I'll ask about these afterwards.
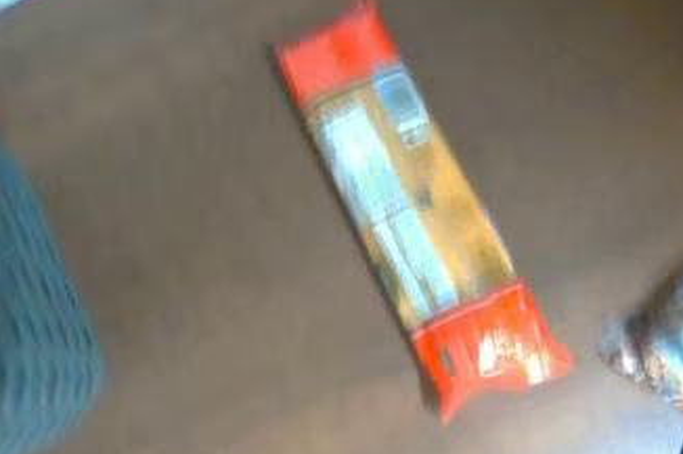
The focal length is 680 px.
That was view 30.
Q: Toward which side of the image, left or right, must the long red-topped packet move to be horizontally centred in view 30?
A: left
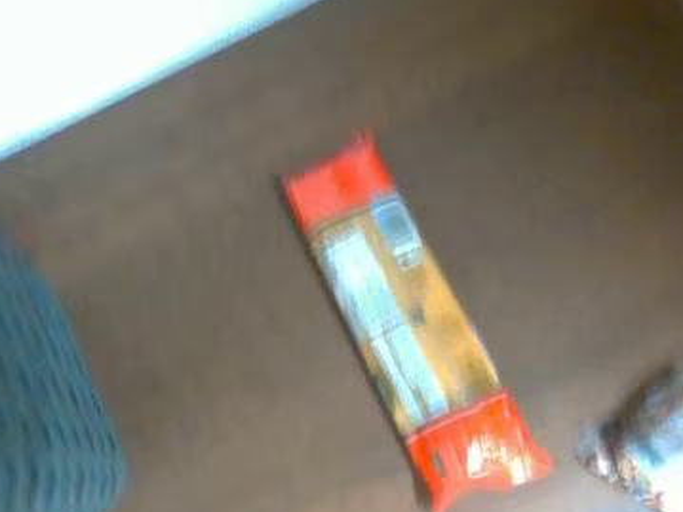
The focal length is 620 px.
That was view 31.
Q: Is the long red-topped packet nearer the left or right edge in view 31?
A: right
